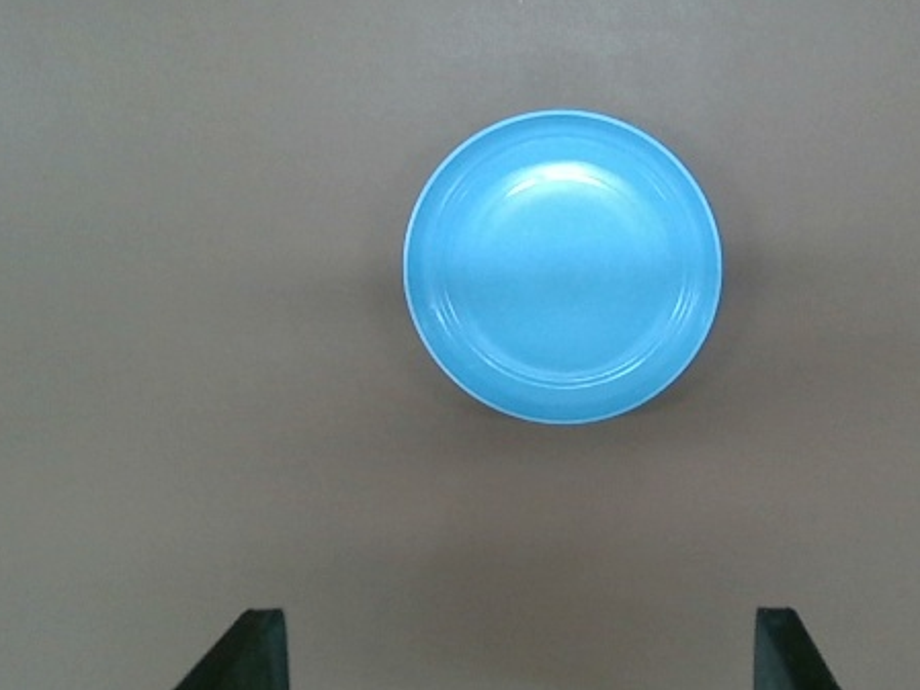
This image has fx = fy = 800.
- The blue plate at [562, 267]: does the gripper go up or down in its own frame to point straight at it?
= up
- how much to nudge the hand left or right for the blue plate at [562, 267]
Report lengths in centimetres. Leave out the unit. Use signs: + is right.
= 0.2
